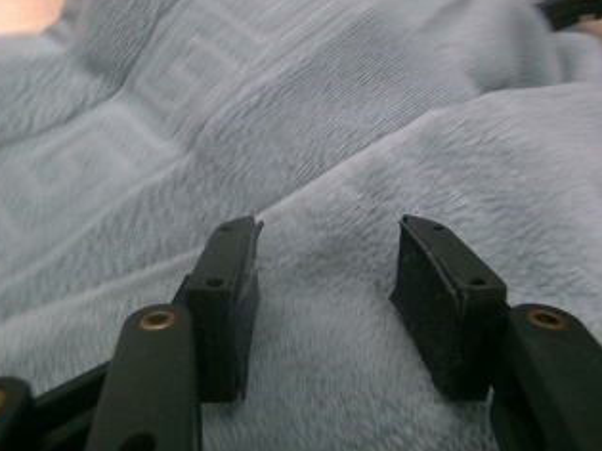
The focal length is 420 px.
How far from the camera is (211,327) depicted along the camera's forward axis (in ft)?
0.246

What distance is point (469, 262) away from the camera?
0.266 ft

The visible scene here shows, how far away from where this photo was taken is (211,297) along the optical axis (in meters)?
0.074

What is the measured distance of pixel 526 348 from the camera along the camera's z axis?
0.061 metres

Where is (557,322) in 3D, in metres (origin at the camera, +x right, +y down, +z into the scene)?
(0.042, 0.016, 0.069)

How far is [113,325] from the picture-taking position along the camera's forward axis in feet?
0.321

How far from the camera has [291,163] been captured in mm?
158

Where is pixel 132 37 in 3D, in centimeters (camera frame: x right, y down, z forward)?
(-7.7, -8.6, 18.5)

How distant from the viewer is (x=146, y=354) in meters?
0.060

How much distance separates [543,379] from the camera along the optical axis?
0.056 metres

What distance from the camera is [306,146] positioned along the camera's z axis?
0.527ft

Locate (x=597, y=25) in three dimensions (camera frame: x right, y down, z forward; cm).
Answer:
(27.5, -18.5, 38.9)

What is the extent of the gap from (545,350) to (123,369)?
0.060 metres

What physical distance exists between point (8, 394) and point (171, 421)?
0.083ft
